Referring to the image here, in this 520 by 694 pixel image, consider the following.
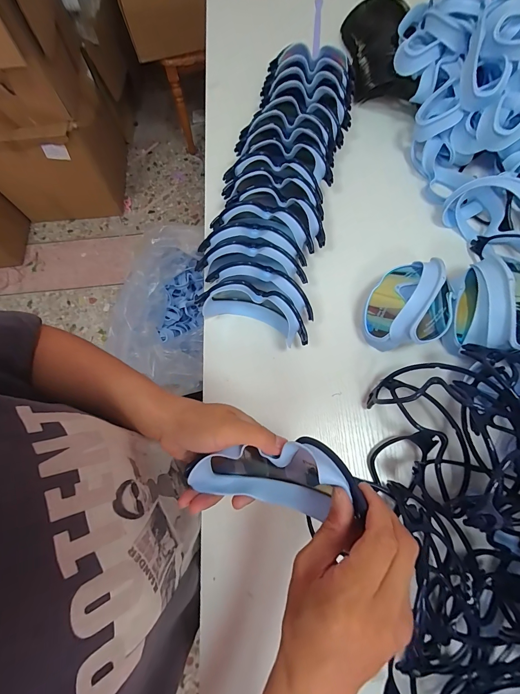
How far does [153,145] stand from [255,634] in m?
1.967

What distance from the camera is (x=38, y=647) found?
15.5 cm

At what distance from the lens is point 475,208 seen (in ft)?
1.474

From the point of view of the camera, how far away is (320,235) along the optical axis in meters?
0.423

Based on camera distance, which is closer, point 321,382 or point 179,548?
point 179,548

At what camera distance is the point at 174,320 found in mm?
1128

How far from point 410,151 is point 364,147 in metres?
0.075

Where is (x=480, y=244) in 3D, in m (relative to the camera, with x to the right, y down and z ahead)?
(0.314, -0.147, 0.429)

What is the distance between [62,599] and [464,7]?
0.799 m

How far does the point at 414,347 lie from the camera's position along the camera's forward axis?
1.330 feet

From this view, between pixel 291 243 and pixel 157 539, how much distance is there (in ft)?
1.178

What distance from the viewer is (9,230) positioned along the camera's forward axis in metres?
1.309

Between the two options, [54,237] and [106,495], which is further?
[54,237]

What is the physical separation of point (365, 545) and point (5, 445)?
0.225m

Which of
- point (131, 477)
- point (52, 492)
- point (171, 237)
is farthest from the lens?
point (171, 237)

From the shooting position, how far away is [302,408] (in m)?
0.401

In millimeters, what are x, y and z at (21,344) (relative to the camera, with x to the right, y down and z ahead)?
(-228, -4, 292)

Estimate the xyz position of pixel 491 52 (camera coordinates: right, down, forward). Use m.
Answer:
(0.317, -0.404, 0.399)

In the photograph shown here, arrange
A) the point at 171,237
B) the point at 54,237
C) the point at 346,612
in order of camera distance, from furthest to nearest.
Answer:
the point at 54,237
the point at 171,237
the point at 346,612

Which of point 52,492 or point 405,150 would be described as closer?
point 52,492

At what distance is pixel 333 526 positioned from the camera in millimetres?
215

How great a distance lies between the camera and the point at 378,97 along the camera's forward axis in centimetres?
51.8

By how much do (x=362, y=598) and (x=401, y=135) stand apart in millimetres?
639
